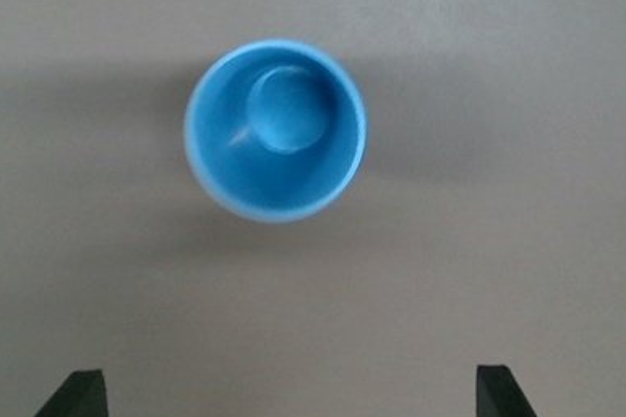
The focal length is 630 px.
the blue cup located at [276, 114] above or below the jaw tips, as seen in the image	Above
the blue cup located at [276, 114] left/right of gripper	Left
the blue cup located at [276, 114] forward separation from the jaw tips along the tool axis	0.243 m
